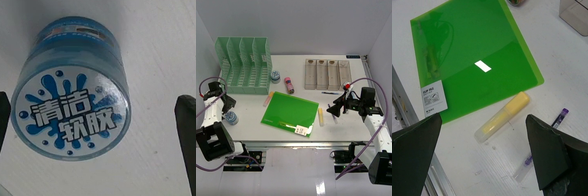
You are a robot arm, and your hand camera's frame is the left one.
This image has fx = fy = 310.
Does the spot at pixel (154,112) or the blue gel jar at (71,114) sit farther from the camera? The spot at pixel (154,112) is further away.
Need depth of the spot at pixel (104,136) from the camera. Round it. Depth: 0.17 meters.
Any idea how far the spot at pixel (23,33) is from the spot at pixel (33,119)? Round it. Just about 0.07 meters.
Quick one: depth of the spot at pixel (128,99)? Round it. Somewhere near 0.16 meters.
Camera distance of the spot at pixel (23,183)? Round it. It's about 0.29 meters away.
